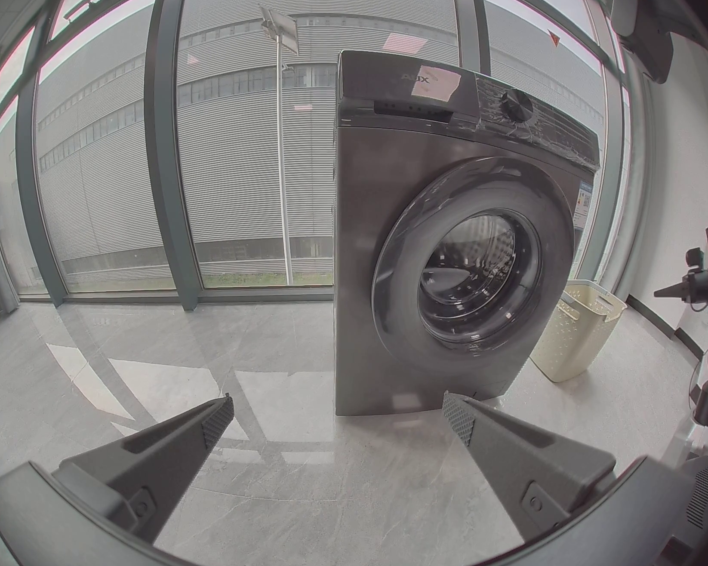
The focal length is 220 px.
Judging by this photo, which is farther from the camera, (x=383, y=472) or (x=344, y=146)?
(x=383, y=472)

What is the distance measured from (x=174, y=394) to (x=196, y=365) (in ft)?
0.500

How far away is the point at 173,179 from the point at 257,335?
85.8 centimetres

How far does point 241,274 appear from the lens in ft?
3.748

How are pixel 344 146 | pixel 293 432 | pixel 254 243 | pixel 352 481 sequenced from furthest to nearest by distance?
pixel 254 243 → pixel 293 432 → pixel 352 481 → pixel 344 146

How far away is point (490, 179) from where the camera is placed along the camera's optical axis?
33.1 cm

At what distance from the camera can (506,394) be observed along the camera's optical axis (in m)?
0.681

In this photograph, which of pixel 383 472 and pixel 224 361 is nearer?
pixel 383 472

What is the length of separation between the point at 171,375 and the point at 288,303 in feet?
2.195

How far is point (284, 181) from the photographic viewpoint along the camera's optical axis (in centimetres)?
95.9

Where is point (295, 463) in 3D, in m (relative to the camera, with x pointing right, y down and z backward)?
(-0.143, 0.473, -0.467)

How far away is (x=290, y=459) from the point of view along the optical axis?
47.4 cm

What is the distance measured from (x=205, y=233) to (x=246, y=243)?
23.8 centimetres

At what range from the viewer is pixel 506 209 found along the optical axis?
355mm

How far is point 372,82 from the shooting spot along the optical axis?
0.793ft

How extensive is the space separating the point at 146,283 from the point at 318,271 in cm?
112.5

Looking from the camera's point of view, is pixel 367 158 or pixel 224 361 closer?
pixel 367 158

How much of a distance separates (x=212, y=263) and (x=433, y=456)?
1.304 meters

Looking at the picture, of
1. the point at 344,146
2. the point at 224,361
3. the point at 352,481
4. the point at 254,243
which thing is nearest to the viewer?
the point at 344,146

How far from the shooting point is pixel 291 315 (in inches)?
41.81

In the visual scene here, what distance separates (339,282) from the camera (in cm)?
39.0

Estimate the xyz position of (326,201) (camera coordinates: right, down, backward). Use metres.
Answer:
(-0.127, -0.394, -1.031)

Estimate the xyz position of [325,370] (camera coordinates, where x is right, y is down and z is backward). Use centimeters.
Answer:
(-9.9, 31.9, -77.5)
